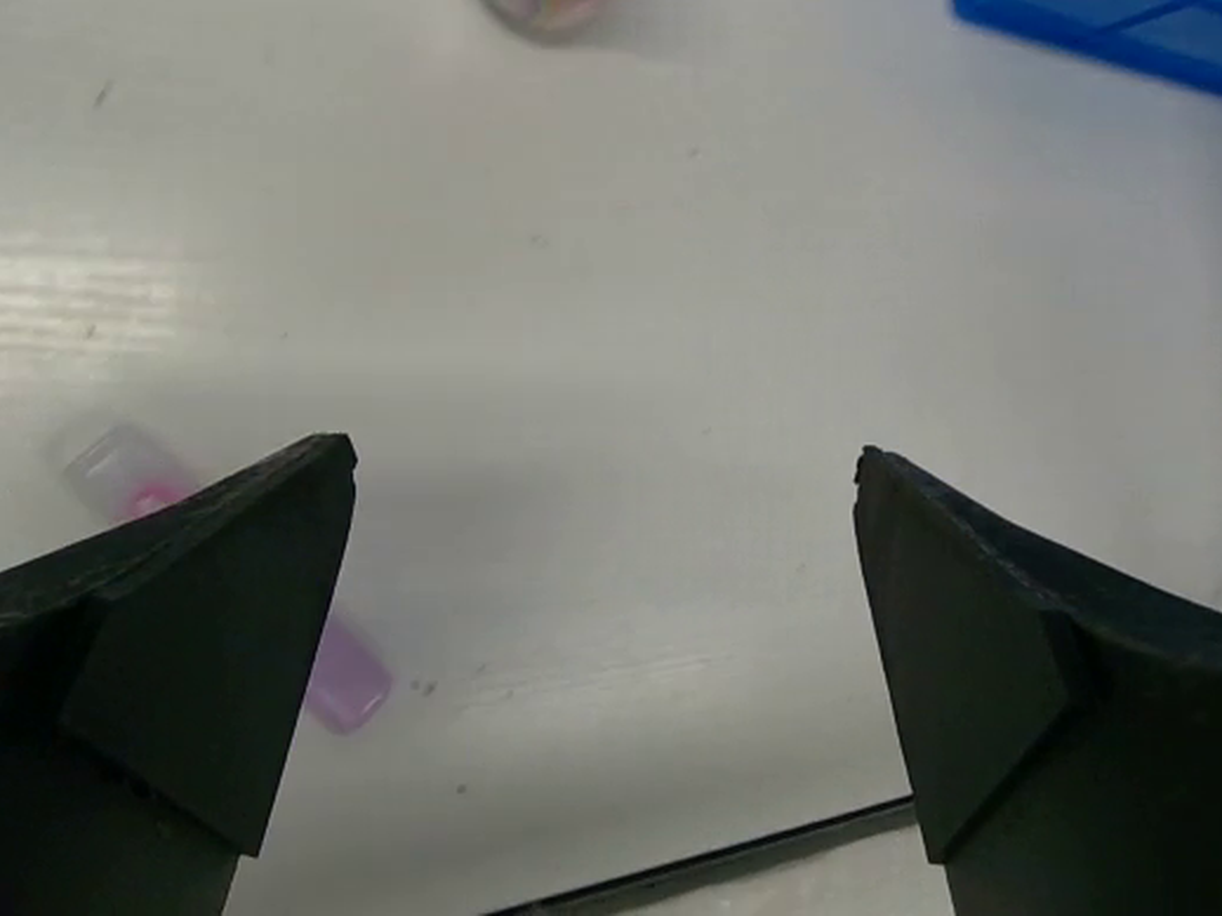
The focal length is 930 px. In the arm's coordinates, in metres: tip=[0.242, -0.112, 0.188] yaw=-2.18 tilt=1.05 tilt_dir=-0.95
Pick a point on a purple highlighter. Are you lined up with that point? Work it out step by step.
Purple highlighter: at (125, 474)
Spot straight below the gripper: (349, 442)
Gap right in the image: about -0.065 m
Gap up in the image: about -0.010 m
Image right, in the arm's axes = (cos(yaw), sin(yaw)) = (cos(-2.18), sin(-2.18)) = (-0.572, -0.820)
Image up, in the arm's axes = (-sin(yaw), cos(yaw)) = (0.820, -0.572)
Move = gap right * image right + gap up * image up = -0.065 * (-0.572, -0.820) + (-0.010) * (0.820, -0.572) = (0.029, 0.059) m
New position = tip + move = (0.242, -0.112) + (0.029, 0.059) = (0.271, -0.053) m
Length of the move = sqrt(0.029^2 + 0.059^2) = 0.066 m
Lined up (within 0.02 m)? 0.066 >= 0.02, so no
